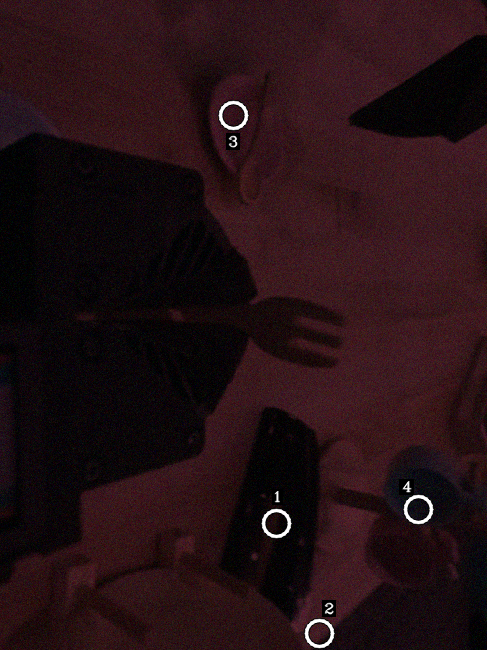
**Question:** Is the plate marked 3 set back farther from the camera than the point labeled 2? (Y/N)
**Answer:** N.

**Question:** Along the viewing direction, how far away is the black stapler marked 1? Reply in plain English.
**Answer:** The black stapler marked 1 lies at roughly 13.6 in from the camera.

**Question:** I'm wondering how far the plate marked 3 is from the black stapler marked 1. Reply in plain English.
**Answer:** Measured in 3D, the distance from the black stapler marked 1 to the plate marked 3 is 11.4 in.

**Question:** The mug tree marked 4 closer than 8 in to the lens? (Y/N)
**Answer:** N.

